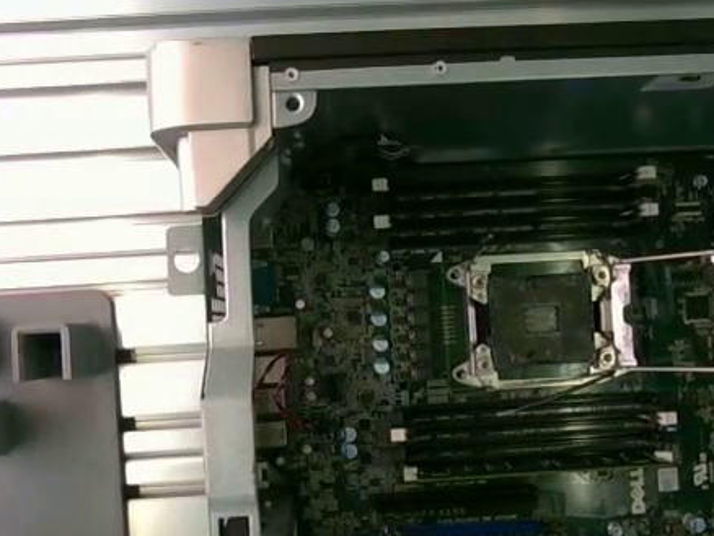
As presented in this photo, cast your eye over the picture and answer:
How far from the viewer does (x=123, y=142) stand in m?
0.382

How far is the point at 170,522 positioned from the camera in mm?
363

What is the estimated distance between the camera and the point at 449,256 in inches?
14.49

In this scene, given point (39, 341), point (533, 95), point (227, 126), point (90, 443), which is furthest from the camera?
point (90, 443)

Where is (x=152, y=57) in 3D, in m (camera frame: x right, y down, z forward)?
(-0.069, -0.071, 0.220)

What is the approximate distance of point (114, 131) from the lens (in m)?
0.383

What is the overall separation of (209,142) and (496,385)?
221mm

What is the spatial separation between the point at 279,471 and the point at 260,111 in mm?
212

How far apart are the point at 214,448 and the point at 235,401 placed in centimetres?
1.7

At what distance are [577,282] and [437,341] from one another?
3.37 inches

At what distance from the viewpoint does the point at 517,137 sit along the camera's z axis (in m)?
0.330

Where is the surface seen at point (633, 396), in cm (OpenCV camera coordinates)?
(15.6, 7.3, 36.5)

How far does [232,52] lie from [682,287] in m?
0.290

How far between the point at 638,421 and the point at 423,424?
12.1 cm

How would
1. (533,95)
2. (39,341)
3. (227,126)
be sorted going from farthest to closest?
(39,341)
(533,95)
(227,126)

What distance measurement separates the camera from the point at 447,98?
243 mm

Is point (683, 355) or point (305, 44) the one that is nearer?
point (305, 44)

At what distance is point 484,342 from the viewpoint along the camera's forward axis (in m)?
0.363

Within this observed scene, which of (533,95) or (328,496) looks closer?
(533,95)

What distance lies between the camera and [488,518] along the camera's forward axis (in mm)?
355

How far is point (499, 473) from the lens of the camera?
356mm

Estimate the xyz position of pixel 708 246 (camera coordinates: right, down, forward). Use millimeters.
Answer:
(202, -12, 379)

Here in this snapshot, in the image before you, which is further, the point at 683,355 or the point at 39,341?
the point at 683,355
